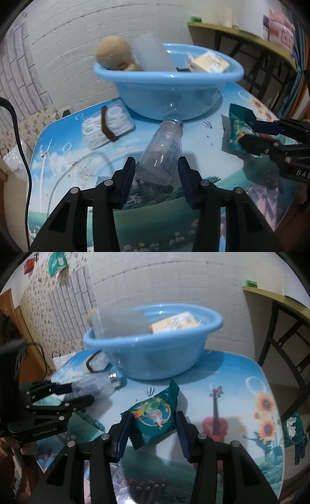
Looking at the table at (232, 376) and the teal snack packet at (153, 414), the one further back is the table.
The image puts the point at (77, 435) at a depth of 14.1 centimetres.
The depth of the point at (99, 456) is 5.5 centimetres.
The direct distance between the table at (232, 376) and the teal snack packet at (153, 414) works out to 16.5 centimetres.
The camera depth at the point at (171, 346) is 13.4 centimetres.
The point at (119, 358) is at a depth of 15.7 centimetres.
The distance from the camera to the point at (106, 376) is 18.1 centimetres.
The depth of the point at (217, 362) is 21.9 centimetres.
